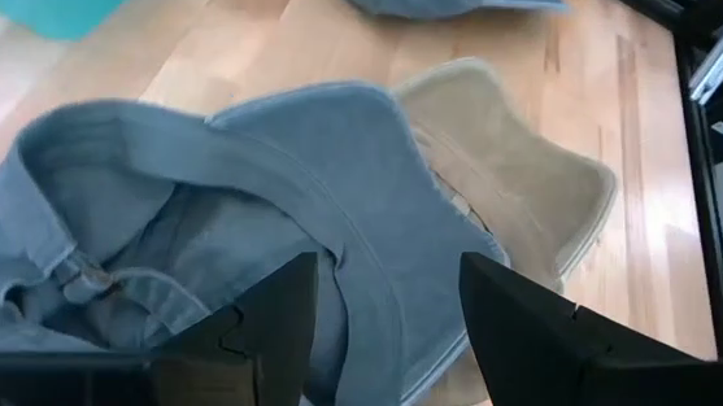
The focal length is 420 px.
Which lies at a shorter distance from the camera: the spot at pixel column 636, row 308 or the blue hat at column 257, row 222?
The blue hat at column 257, row 222

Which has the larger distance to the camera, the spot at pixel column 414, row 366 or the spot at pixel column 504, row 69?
The spot at pixel column 504, row 69

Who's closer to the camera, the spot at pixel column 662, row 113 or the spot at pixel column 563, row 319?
The spot at pixel column 563, row 319

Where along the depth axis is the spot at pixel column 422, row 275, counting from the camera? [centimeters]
About 22.7 cm

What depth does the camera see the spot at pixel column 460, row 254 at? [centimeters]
About 23.7 cm

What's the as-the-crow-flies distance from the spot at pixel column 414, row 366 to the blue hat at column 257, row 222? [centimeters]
About 10.6 cm

